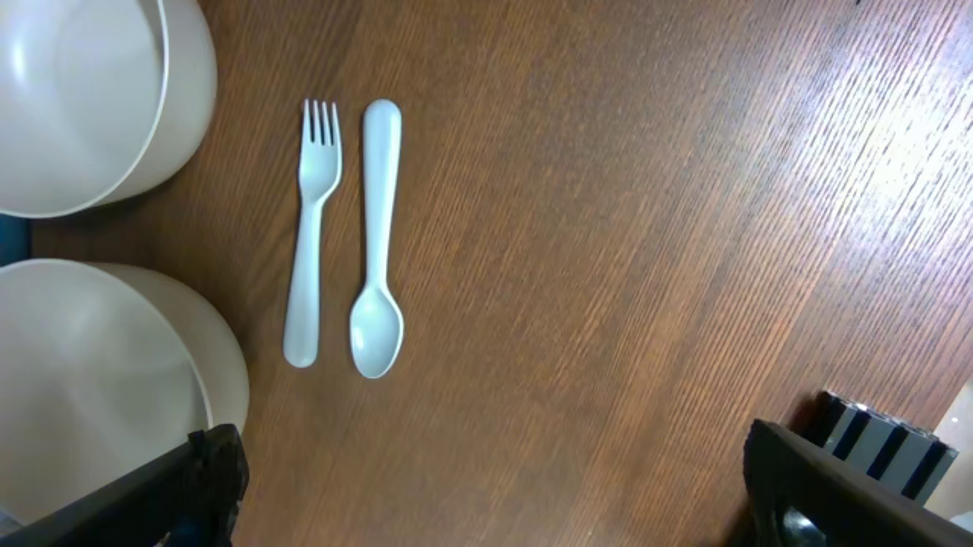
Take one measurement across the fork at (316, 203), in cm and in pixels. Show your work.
Actual span ≈ 16.2 cm
Opposite edges: (303, 367), (325, 102)
Apparent span = √((325 − 303)² + (367 − 102)²) = 266 px
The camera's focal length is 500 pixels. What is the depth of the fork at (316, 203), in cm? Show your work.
Distance = focal length × actual span ÷ apparent span = 500 × 16.2 ÷ 266 = 30.5 cm
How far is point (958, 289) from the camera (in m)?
0.258
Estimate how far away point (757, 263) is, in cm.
27.0
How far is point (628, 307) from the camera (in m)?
0.283
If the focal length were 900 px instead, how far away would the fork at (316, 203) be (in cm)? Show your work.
Distance = focal length × actual span ÷ apparent span = 900 × 16.2 ÷ 266 = 54.8 cm
